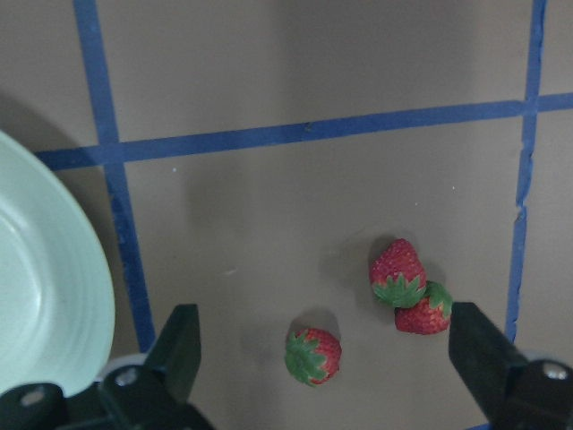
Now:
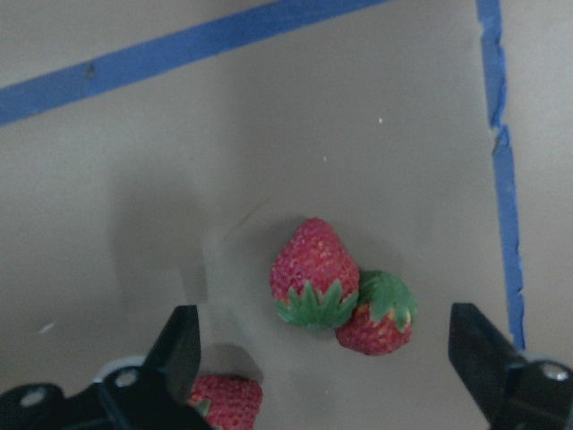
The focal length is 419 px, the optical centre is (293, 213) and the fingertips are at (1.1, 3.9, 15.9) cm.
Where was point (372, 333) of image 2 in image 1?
[426, 317]
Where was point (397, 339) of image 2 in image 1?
[441, 324]
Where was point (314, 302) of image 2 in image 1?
[403, 286]
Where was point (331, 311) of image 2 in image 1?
[410, 294]
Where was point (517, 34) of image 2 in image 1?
[542, 153]
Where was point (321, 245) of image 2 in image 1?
[409, 254]
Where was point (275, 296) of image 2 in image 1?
[376, 280]
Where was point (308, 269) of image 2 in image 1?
[401, 266]
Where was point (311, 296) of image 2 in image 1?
[402, 282]
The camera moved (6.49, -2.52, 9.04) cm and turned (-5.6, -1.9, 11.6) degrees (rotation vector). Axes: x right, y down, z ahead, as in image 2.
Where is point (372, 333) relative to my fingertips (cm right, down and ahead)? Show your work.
In image 1: (426, 317)
Lens distortion: small
Corrected for the turn = (426, 317) rotated by (5.6, 1.9, -11.6) degrees = (453, 246)
Parallax in y = 246 − 333 = -87 px
Pixels from centre = 246 − 213 = 33 px
Depth = (focal length × move down − pixels from centre × move ahead) ÷ parallax = (419 × (-2.52) − 33 × 9.04) ÷ (-87) = (-1055.88 − 298.32) ÷ (-87) = -1354.2 ÷ (-87) = 15.6 cm
Right of the camera = (x − centre x) × depth ÷ focal length = (372 − 293) × 15.6 ÷ 419 = 2.9 cm
Down from the camera = (y − centre y) × depth ÷ focal length = (333 − 213) × 15.6 ÷ 419 = 4.5 cm
Offset = (right, down, depth) − fingertips = (2.9, 4.5, 15.6) − (1.1, 3.9, 15.9) = (1.8, 0.6, -0.3) cm
Is that point where the fingertips would close? yes
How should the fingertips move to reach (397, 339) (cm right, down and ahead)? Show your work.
In image 1: (441, 324)
Lens distortion: small
Corrected for the turn = (441, 324) rotated by (5.6, 1.9, -11.6) degrees = (469, 250)
Parallax in y = 250 − 339 = -89 px
Pixels from centre = 250 − 213 = 37 px
Depth = (focal length × move down − pixels from centre × move ahead) ÷ parallax = (419 × (-2.52) − 37 × 9.04) ÷ (-89) = (-1055.88 − 334.48) ÷ (-89) = -1390.36 ÷ (-89) = 15.6 cm
Right of the camera = (x − centre x) × depth ÷ focal length = (397 − 293) × 15.6 ÷ 419 = 3.9 cm
Down from the camera = (y − centre y) × depth ÷ focal length = (339 − 213) × 15.6 ÷ 419 = 4.7 cm
Offset = (right, down, depth) − fingertips = (3.9, 4.7, 15.6) − (1.1, 3.9, 15.9) = (2.8, 0.8, -0.3) cm
Is that point where the fingertips would close? maybe
